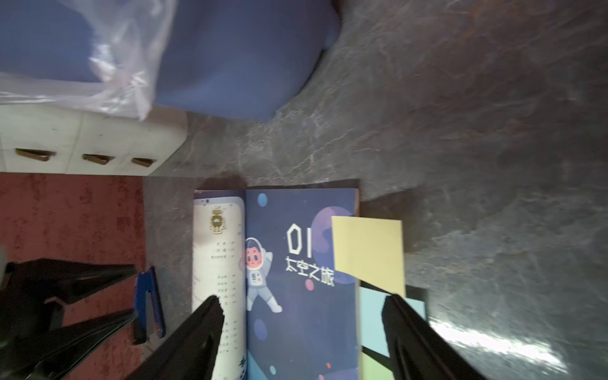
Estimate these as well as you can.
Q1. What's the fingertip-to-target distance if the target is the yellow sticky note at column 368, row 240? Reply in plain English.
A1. Approximately 111 mm.

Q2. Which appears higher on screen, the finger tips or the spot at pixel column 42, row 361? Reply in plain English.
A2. In the image, the finger tips appear higher than the spot at pixel column 42, row 361.

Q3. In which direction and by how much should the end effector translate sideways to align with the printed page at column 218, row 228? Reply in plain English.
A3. Just about 119 mm left.

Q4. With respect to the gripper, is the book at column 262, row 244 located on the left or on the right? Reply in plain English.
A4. That's left.

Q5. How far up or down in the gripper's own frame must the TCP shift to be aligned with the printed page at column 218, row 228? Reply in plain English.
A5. Move 99 mm down.

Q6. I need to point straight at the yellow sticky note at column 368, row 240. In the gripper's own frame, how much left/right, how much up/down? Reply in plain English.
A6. You'd move 59 mm right and 36 mm down.

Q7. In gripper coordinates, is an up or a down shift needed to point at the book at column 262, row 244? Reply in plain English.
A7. Move the gripper down.

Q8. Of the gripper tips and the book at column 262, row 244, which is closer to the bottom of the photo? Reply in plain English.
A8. The gripper tips are nearer the bottom of the photo than the book at column 262, row 244.

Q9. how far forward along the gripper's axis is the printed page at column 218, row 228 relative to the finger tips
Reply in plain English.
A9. That'd be 186 mm.

